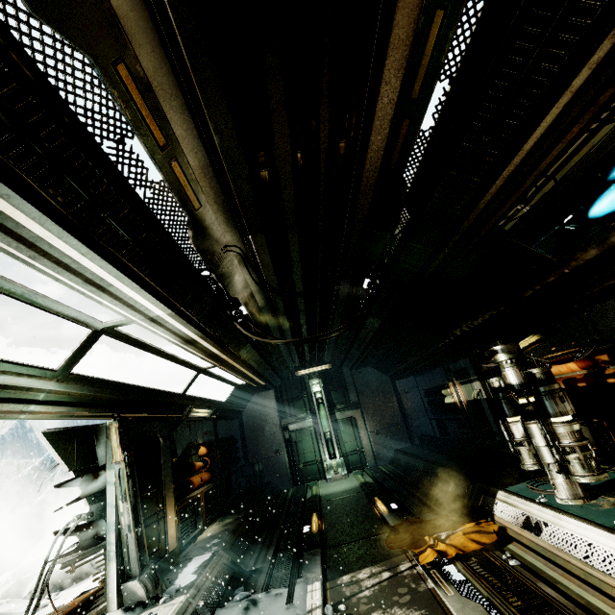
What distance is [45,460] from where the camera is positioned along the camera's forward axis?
57.8 feet

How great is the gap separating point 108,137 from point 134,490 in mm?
5273

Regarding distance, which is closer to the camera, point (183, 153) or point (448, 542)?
point (183, 153)

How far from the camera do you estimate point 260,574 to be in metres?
5.66

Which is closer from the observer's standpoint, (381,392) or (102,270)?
(102,270)

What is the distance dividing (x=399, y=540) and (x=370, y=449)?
7835 mm

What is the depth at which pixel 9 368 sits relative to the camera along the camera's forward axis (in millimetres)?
3092

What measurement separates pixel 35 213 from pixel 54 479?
2093cm

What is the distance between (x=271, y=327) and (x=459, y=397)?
7.03 m

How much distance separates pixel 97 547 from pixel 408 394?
11952 mm

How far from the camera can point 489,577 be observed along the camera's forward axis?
3984mm

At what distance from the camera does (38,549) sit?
1263cm

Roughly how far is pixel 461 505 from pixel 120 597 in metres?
6.29

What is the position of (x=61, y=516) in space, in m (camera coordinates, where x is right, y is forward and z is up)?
(-11.12, 13.93, -9.47)

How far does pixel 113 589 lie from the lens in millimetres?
4441

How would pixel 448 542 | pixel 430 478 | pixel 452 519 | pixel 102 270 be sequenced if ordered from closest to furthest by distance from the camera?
pixel 102 270 → pixel 448 542 → pixel 452 519 → pixel 430 478

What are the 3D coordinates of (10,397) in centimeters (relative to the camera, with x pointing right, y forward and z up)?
(-316, 327, -95)

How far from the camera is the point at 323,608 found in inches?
164

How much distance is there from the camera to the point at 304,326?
9031 millimetres

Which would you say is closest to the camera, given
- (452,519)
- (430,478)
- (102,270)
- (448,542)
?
(102,270)

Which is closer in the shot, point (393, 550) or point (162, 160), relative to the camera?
point (162, 160)

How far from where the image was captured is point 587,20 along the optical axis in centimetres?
177

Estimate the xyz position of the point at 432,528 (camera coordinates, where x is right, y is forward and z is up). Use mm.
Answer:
(2280, 5590, -4009)
